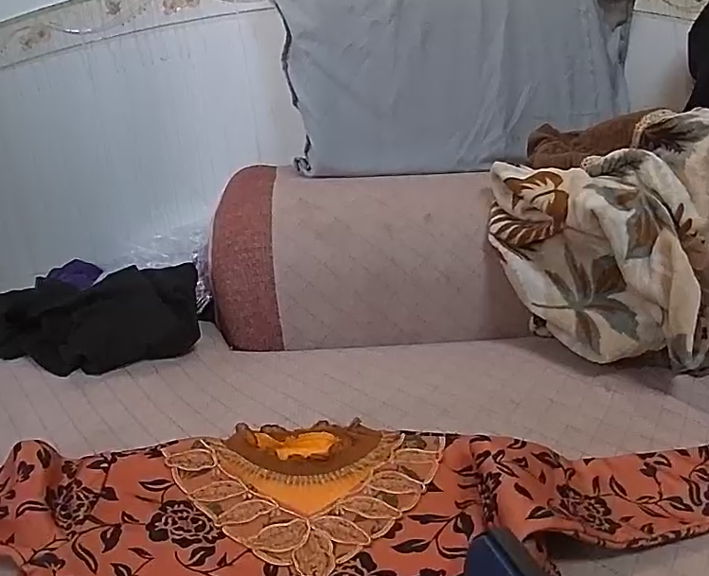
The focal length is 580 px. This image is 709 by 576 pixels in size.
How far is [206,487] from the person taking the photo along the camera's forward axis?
54.0 centimetres

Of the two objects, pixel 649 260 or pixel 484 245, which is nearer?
pixel 649 260

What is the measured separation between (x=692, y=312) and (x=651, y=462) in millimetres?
193

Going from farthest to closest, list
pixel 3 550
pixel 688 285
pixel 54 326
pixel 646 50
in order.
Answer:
pixel 646 50
pixel 54 326
pixel 688 285
pixel 3 550

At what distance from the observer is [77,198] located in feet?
3.488

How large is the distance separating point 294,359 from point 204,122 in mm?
507

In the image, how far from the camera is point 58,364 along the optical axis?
0.738m

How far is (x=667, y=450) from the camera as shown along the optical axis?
0.566 metres

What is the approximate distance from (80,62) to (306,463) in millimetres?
860

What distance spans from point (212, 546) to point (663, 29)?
1.218 meters

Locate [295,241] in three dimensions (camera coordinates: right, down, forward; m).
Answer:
(-0.084, -0.067, 0.846)

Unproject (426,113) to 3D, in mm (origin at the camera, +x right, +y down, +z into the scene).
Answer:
(126, -282, 926)

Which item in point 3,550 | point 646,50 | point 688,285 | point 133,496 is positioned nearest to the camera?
point 3,550

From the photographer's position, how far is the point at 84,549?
1.458ft

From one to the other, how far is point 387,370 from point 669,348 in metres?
0.377

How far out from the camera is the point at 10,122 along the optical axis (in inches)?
38.96

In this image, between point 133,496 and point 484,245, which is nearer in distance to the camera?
point 133,496

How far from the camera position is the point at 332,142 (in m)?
0.935

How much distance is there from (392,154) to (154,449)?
0.596 m

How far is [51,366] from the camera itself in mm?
741

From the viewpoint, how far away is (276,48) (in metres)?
0.995

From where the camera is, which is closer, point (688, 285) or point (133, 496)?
point (133, 496)

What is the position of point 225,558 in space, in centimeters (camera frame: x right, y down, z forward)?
(-10.4, 23.2, 45.6)
